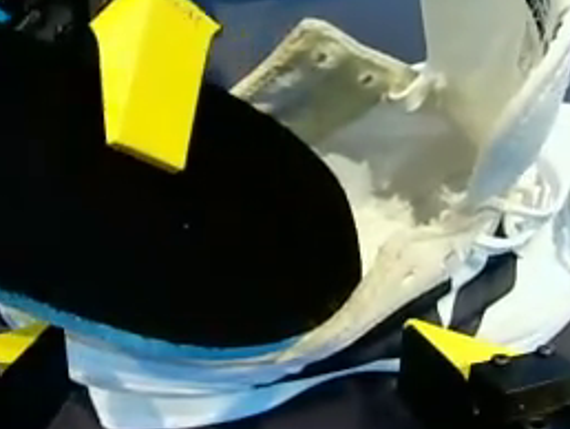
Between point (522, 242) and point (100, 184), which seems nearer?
point (100, 184)

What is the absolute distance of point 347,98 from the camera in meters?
0.145

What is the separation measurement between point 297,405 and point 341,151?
108 mm

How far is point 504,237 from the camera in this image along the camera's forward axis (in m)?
0.138

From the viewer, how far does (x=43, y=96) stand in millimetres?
79

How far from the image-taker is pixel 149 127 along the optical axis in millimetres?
93

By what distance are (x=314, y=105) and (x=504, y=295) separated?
97mm

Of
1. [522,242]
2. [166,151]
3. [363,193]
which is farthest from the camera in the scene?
[363,193]

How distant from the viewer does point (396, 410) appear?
18.6 cm

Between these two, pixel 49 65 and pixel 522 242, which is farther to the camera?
pixel 522 242

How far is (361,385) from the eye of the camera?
193 millimetres

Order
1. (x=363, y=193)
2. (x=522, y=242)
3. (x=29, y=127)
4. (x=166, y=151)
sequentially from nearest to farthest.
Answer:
1. (x=29, y=127)
2. (x=166, y=151)
3. (x=522, y=242)
4. (x=363, y=193)

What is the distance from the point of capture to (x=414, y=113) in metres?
0.148

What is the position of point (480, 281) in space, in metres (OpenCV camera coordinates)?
(0.067, 0.025, 0.151)

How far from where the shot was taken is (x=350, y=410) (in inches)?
7.37

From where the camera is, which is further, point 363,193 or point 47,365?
point 363,193

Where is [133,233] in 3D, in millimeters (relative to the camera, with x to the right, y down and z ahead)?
(-28, 4, 84)

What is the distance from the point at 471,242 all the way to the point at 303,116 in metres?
0.067

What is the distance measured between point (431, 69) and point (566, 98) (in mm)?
203

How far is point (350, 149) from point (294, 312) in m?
0.073

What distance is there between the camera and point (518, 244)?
0.146m

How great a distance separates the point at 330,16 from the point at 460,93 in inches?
8.79

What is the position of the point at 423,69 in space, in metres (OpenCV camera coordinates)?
(0.046, -0.046, 0.143)
